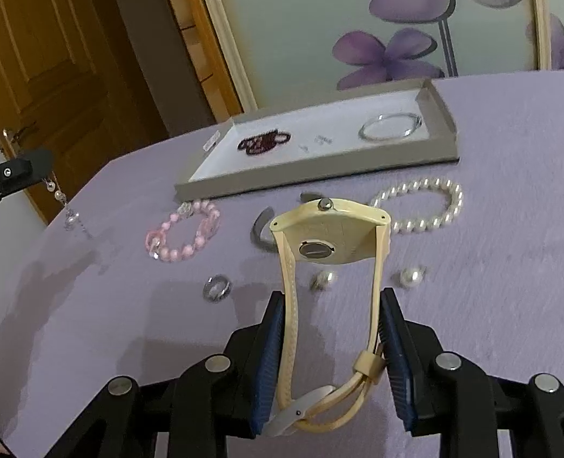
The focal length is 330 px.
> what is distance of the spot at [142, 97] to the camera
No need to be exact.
1.77 meters
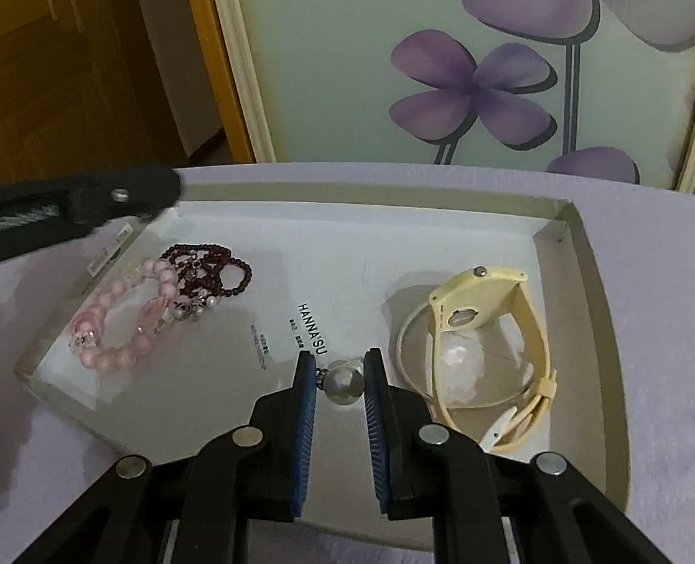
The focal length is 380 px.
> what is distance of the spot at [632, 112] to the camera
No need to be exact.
0.45 meters
